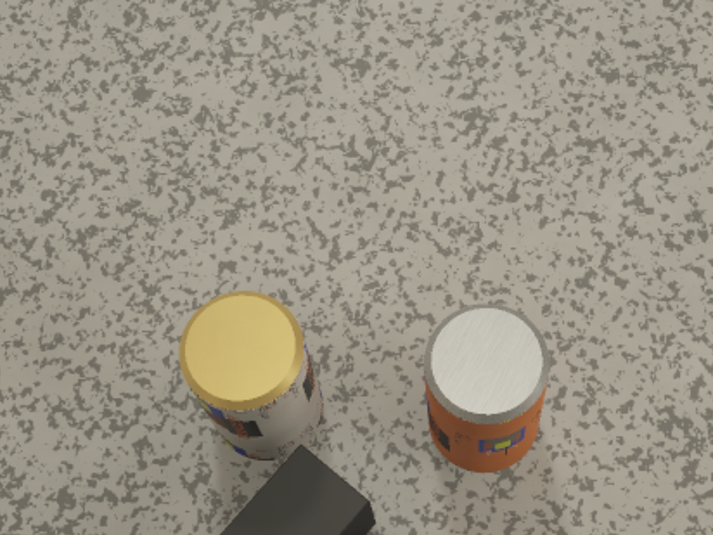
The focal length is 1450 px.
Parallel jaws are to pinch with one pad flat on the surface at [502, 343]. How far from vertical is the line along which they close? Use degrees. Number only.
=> 0
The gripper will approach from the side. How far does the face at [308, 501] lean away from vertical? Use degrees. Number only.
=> 90
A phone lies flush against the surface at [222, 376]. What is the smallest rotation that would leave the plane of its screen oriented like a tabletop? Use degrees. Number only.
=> 0
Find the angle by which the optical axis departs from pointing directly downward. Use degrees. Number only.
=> 21
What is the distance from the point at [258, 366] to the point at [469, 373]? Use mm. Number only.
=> 110
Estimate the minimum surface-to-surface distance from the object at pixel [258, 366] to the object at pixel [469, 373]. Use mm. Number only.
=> 63
